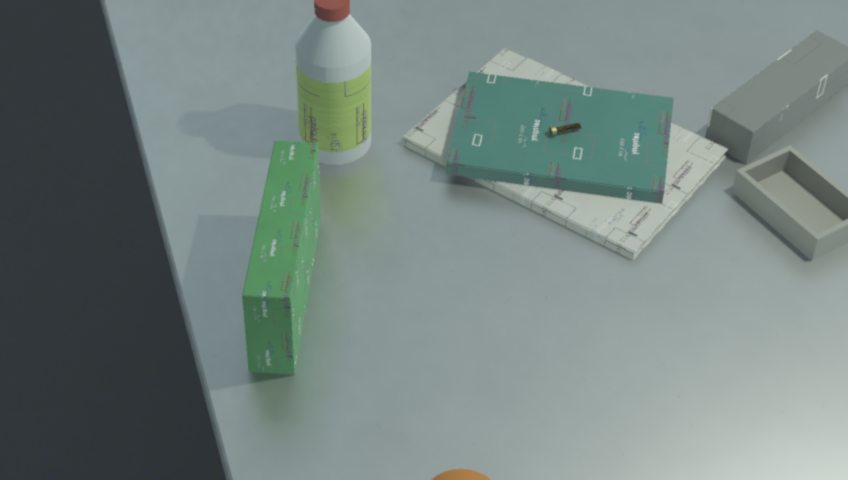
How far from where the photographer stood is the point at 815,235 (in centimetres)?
130.1

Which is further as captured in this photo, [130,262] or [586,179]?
[130,262]

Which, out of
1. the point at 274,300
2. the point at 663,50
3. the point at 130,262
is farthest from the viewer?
the point at 130,262

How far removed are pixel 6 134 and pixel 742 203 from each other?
5.091ft

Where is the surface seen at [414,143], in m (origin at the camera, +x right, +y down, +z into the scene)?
(-0.008, -0.086, 1.398)

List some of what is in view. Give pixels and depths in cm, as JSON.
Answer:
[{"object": "tray", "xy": [796, 201], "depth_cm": 136.3}, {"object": "bottle", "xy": [334, 83], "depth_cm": 132.4}]

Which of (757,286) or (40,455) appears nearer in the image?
(757,286)

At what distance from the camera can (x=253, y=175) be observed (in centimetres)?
137.5

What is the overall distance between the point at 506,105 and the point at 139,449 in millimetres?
932

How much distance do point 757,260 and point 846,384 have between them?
0.471 ft

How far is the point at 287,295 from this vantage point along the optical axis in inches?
45.43

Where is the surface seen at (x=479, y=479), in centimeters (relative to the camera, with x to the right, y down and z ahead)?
(3.8, 16.3, 106.8)

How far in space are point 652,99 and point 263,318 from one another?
1.500 ft

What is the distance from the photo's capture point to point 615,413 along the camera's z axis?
46.98 inches

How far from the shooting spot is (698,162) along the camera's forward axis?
1.39 m

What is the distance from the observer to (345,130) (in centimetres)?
136.3

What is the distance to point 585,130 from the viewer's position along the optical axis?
1394mm

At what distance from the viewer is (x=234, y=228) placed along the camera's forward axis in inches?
52.26
